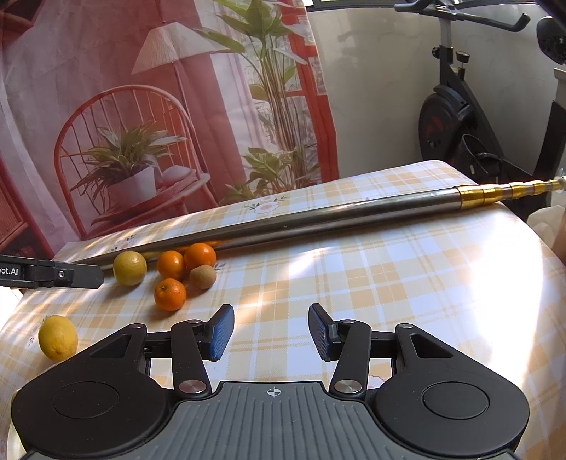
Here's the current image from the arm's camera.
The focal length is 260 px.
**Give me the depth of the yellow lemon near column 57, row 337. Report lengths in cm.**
It's about 21.3cm away.

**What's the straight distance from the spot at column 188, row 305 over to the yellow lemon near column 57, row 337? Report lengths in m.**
The distance is about 0.168m.

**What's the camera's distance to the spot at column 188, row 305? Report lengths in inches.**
It's about 10.6in away.

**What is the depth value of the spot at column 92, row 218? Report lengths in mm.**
It's roughly 627mm from the lens.

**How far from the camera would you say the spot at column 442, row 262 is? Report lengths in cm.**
I'd estimate 22.0cm.

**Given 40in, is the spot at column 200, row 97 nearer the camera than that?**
Yes

